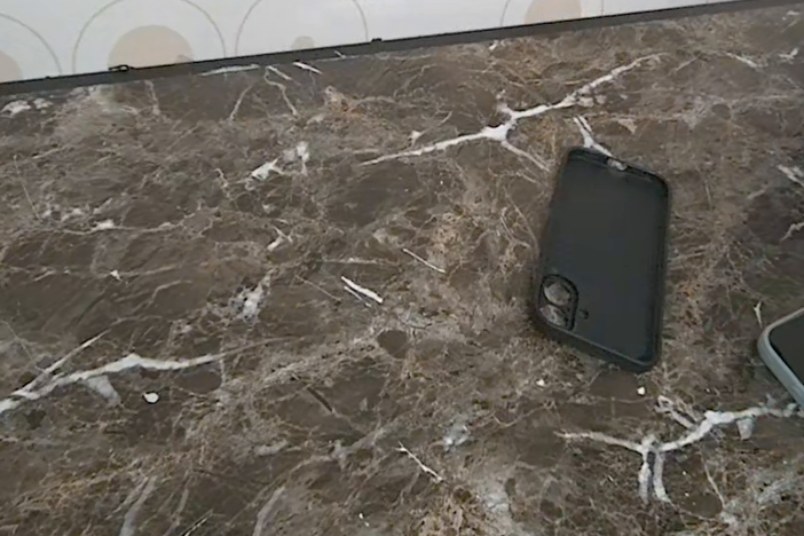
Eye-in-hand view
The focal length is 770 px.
**Which side edge of the image, left or right, would the black phone case at (603,252) reach if pushed sideways along the longest route out?**
left

**Suppose the planner mirrors the frame horizontally. Which side, right or left, holds the black phone case at (603,252)?**
left

